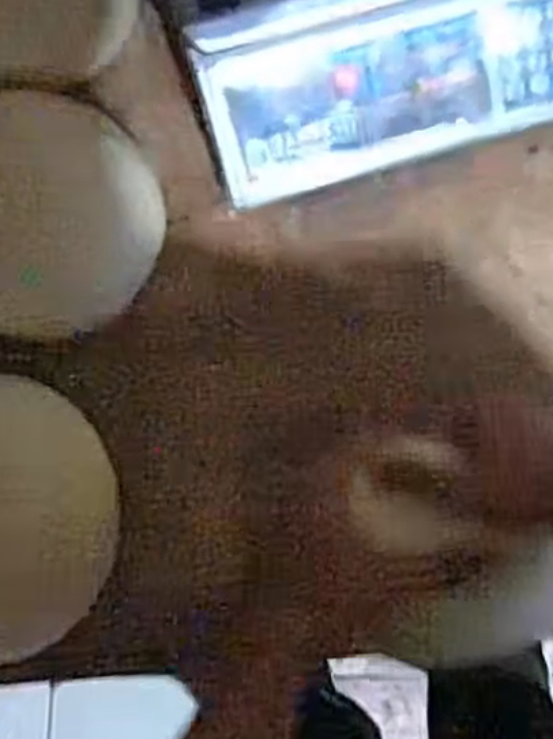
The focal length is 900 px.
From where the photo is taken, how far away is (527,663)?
1.554 feet

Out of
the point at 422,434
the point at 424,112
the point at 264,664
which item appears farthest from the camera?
the point at 424,112

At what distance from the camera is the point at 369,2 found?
22.31 inches

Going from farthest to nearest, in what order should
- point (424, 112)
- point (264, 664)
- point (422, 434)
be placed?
1. point (424, 112)
2. point (422, 434)
3. point (264, 664)

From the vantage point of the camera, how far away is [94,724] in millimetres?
1408

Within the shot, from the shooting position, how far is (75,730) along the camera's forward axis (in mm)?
1404

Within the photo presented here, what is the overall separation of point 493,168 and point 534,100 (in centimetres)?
5.7

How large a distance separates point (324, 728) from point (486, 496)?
15.0 cm

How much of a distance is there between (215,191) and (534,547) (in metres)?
0.33

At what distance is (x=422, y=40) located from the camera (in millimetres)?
584

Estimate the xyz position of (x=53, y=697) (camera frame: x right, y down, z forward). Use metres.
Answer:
(-0.331, 0.484, 1.413)

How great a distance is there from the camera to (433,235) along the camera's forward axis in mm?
635

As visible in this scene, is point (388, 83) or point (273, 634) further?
point (388, 83)

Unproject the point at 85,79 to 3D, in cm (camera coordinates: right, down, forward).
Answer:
(-14.0, -21.3, 65.4)

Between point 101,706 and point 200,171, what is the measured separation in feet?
3.34

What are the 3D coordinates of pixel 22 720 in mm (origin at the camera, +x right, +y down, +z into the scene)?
(-374, 514, 1405)

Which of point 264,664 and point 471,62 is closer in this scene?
point 264,664

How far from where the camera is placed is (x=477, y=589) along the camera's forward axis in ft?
1.63

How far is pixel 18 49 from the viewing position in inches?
24.98

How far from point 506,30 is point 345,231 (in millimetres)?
176

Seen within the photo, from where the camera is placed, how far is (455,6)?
575 millimetres

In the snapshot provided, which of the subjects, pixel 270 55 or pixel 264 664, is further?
pixel 270 55

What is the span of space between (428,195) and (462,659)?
0.32m
